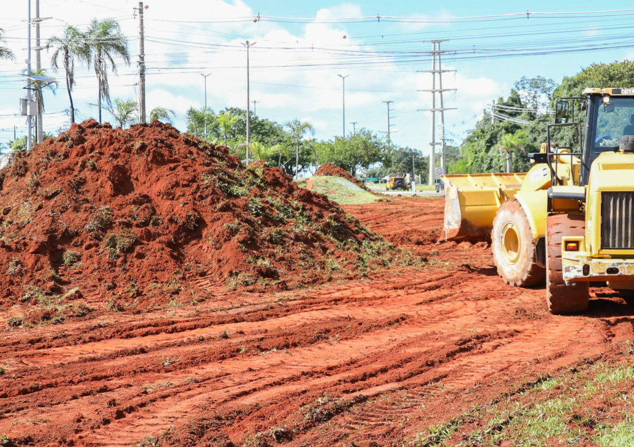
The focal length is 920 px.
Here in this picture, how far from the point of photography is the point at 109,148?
2123 centimetres

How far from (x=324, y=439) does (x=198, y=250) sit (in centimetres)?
1073

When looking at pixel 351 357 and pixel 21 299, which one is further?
pixel 21 299

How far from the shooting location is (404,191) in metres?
75.6

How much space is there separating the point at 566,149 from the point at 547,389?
7262 millimetres

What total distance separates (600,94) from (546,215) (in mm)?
2044

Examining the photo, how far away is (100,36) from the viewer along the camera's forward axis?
57.5 m

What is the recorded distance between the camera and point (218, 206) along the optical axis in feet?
62.9

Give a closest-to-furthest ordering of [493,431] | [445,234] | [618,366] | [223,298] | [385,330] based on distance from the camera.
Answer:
[493,431] < [618,366] < [385,330] < [223,298] < [445,234]

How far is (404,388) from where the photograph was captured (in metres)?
9.50

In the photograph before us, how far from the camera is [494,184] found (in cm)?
1952

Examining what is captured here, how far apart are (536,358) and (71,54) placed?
5191 cm

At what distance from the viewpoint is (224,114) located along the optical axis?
81831 mm

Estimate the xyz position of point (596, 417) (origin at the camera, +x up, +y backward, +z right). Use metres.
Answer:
(-1.73, -7.90, 2.48)

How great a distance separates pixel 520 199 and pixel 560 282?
245cm

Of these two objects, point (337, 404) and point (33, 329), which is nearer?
point (337, 404)

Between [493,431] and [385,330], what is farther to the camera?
[385,330]

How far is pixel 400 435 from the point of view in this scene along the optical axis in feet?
25.0

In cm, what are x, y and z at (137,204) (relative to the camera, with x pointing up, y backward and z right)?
(35, -1913, -345)

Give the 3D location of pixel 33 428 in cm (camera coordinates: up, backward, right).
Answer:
(-182, -864, -245)

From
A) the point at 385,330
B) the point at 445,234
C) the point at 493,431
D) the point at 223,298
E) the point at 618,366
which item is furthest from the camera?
the point at 445,234

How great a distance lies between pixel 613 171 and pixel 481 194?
7.30 m

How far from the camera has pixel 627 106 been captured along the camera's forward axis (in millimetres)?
13635
